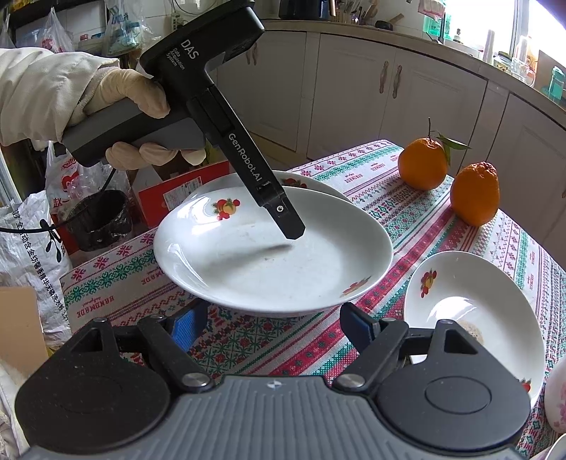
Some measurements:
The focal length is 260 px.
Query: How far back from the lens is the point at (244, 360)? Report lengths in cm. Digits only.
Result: 17.5
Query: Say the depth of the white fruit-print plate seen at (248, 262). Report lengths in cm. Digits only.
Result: 16.9
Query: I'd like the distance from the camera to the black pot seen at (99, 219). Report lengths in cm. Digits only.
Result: 83.1
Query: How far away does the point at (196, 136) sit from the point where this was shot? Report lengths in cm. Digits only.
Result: 19.1
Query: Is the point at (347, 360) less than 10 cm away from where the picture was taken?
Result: no
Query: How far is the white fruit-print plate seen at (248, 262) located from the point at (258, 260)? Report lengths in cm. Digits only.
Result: 0.7
